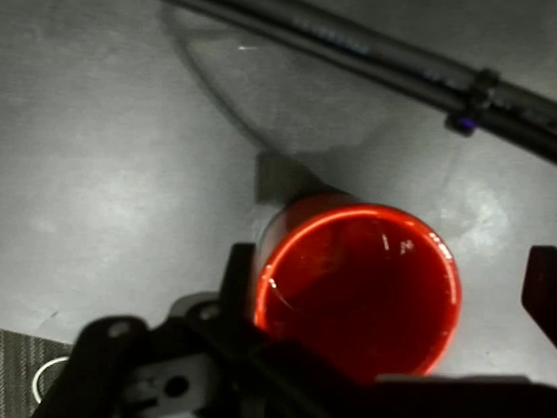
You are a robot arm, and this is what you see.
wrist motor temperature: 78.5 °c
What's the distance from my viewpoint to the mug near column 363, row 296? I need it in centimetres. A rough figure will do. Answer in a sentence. From the viewpoint of this photo, the mug near column 363, row 296 is 29 cm away.
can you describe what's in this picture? a wrist camera view looks down at a shiny red cup on a grey surface, with black gripper parts at the edges and a dark cable running across the top.
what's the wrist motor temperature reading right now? the wrist motor is reading 78.5 °c.
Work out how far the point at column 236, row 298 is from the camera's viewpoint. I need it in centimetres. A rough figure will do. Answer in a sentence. The estimated depth of the point at column 236, row 298 from the camera is 12 cm.
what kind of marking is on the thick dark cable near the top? small pale printed lettering
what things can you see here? there's a red cup, a dark cable with a tie on it, black gripper parts, a grey surface and a bit of a pale ring in the corner.
